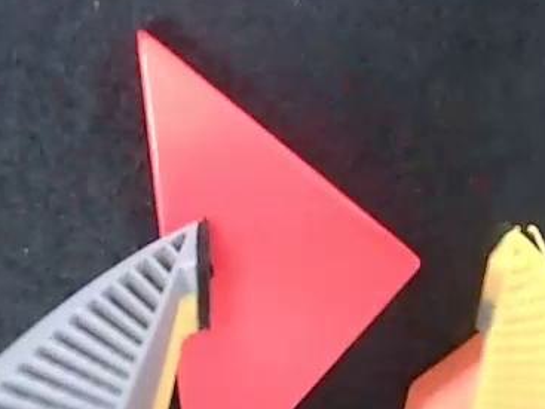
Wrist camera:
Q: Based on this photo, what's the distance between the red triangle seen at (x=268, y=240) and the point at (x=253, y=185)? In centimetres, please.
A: Best guess: 1.0 centimetres.
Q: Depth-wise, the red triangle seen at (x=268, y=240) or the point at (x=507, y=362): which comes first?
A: Going with the point at (x=507, y=362).
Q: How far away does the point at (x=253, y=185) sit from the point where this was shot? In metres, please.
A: Maybe 0.115 metres.
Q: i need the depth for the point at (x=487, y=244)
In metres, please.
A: Looks like 0.137 metres.
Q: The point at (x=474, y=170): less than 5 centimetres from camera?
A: no
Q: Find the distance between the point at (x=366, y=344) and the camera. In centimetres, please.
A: 13.9 centimetres, roughly.
